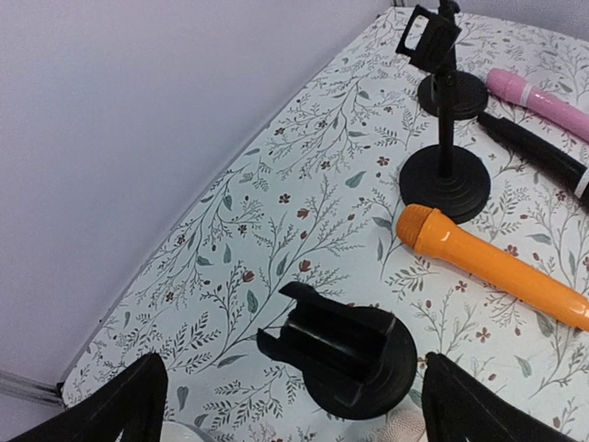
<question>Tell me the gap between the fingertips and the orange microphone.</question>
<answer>23 centimetres</answer>
